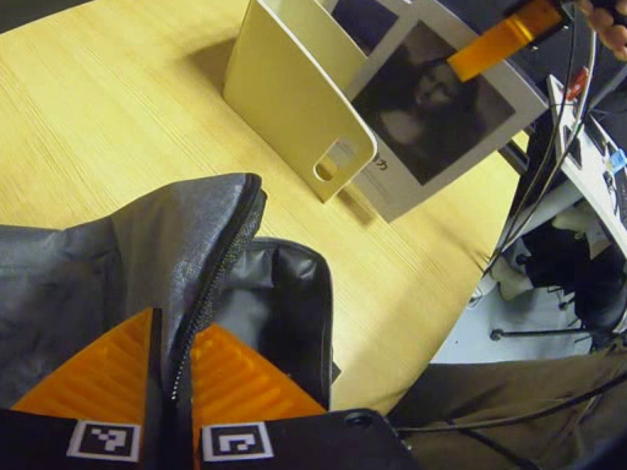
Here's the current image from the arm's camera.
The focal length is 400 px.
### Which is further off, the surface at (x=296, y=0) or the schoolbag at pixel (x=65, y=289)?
The surface at (x=296, y=0) is deeper.

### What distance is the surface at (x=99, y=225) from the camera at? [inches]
Depth: 13 in.

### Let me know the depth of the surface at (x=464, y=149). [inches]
14 in from the camera.

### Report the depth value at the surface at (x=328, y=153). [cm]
Maybe 45 cm.

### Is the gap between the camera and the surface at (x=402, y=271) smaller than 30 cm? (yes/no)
no

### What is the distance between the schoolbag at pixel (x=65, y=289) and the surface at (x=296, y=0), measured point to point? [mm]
Around 457 mm.

